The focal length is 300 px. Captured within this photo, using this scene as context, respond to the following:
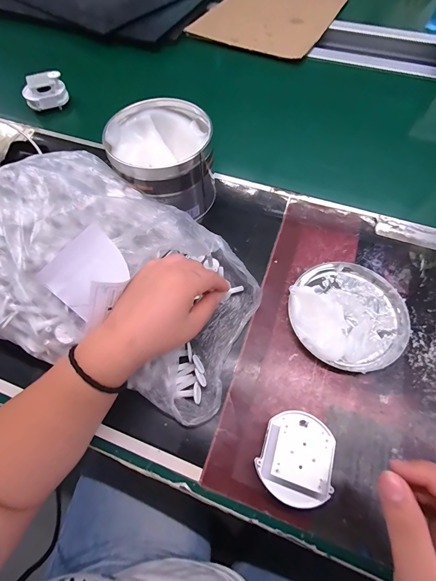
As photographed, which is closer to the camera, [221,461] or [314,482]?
[314,482]

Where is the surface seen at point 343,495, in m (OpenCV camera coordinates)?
(0.111, 0.182, 0.266)

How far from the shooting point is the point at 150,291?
0.25 m

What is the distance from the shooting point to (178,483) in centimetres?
27.2

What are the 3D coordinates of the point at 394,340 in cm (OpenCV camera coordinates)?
(19.4, 5.5, 32.6)

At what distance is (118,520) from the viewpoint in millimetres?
388

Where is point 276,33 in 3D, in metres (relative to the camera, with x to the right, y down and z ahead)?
(0.130, -0.571, 0.648)

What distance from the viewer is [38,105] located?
1.671ft

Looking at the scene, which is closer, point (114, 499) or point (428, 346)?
point (428, 346)

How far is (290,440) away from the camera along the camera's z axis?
24.8 centimetres

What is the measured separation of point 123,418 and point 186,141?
1.121 ft

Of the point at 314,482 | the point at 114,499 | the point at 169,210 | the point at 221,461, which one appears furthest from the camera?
the point at 114,499

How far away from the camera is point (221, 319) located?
0.34m

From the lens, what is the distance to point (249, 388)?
30.7 cm

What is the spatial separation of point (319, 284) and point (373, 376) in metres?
0.12

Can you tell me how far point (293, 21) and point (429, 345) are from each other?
2.530ft

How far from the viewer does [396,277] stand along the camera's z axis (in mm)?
365

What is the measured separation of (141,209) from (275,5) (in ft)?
2.52

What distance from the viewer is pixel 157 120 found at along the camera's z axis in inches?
15.11

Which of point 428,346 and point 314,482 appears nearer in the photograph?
point 314,482

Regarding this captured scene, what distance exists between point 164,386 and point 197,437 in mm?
59

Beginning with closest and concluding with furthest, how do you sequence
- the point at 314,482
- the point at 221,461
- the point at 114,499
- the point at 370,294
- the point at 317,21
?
the point at 314,482
the point at 221,461
the point at 370,294
the point at 114,499
the point at 317,21

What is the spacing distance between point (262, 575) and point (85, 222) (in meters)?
0.51
